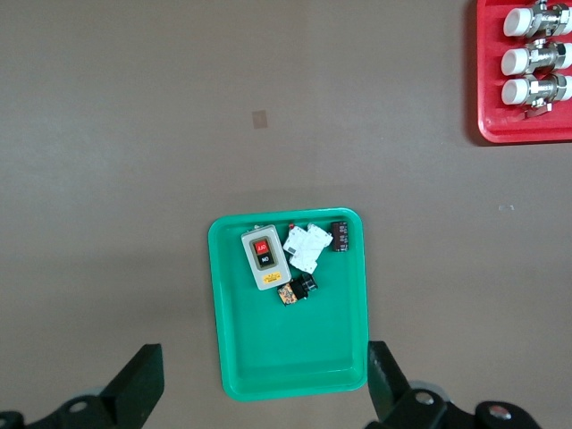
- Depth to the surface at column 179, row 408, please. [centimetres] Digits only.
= 63.9
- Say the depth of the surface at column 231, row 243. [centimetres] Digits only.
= 60.9
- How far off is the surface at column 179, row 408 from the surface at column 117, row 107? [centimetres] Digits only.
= 55.1
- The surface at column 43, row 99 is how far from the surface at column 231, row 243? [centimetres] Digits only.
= 39.4
